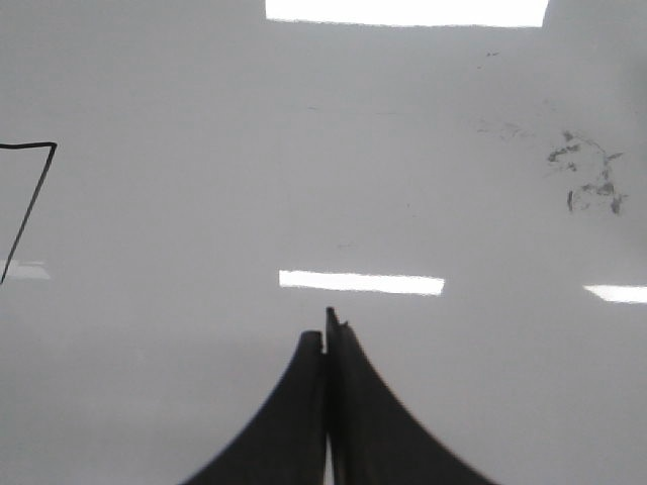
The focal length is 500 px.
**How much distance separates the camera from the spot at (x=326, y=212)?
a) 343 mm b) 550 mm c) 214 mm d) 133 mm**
a

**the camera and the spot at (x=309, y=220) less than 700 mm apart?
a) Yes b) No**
a

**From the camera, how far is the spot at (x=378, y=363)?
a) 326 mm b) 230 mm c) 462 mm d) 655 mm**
a

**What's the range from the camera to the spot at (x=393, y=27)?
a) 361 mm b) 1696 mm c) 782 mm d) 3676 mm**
a

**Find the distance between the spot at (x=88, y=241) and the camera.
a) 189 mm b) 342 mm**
b

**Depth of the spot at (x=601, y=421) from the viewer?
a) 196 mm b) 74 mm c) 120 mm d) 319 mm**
d

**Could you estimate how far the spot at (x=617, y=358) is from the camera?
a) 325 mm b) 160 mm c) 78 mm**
a

